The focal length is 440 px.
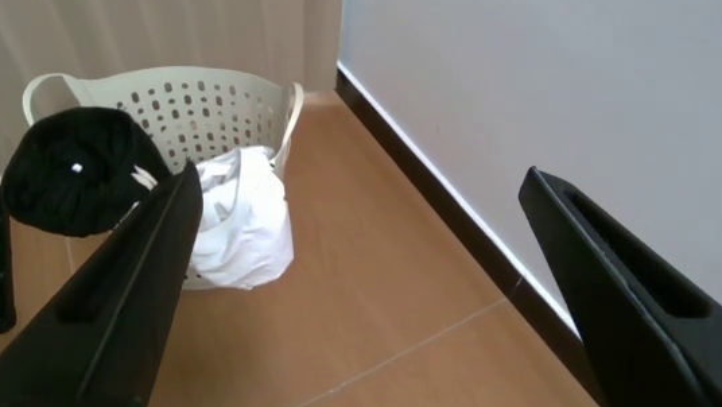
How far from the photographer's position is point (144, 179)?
63.8cm

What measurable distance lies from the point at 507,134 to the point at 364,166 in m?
0.45

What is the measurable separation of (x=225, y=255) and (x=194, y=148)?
0.45 meters

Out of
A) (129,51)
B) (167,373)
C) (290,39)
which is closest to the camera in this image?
(167,373)

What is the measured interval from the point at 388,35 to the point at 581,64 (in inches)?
20.00

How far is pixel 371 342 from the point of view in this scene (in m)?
0.88

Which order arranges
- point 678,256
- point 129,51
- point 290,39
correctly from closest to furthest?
point 678,256, point 129,51, point 290,39

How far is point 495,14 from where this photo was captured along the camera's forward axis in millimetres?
769

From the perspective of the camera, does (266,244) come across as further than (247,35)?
No

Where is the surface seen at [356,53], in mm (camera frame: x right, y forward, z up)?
(-14, 1216, 416)

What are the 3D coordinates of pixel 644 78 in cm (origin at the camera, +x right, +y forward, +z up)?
(37.0, 59.5, 16.3)

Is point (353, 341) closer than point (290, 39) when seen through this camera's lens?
Yes

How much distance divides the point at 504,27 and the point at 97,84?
74.7 cm

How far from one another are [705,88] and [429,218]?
2.091 ft

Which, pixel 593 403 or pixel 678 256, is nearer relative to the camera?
pixel 678 256

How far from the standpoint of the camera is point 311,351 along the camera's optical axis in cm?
85.5

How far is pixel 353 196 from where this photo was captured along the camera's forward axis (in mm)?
1132

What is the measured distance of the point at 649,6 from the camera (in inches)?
22.05

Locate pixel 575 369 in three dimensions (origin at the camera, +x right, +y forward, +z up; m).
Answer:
(0.413, 0.867, -0.321)

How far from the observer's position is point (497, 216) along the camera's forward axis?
93.6 cm

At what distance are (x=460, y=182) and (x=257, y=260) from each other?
0.52 m

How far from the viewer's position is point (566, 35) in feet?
2.19

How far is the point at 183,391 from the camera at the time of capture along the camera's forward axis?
0.78 meters
